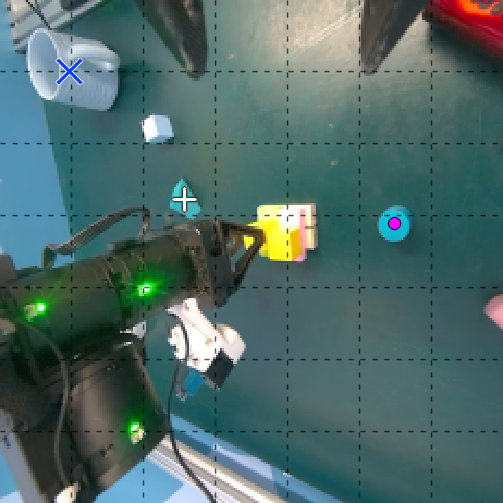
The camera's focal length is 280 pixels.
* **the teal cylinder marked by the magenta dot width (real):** 3 cm
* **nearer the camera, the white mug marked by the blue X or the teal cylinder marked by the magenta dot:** The teal cylinder
